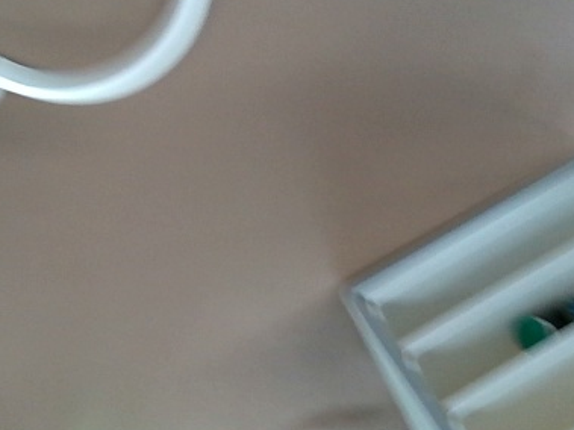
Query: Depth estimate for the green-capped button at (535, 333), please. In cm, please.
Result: Approximately 53.5 centimeters.
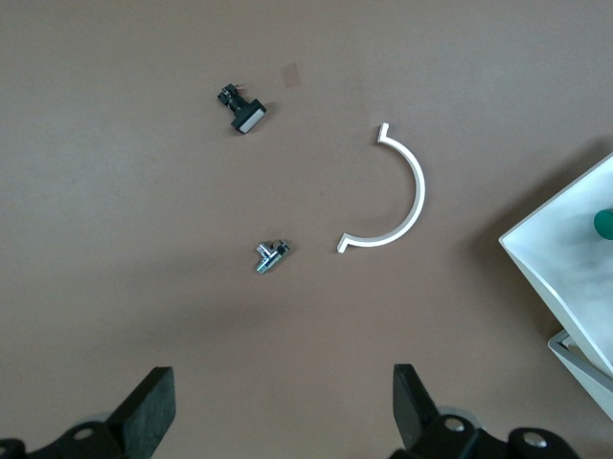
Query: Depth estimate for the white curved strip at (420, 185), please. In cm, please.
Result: Approximately 52.8 centimeters.
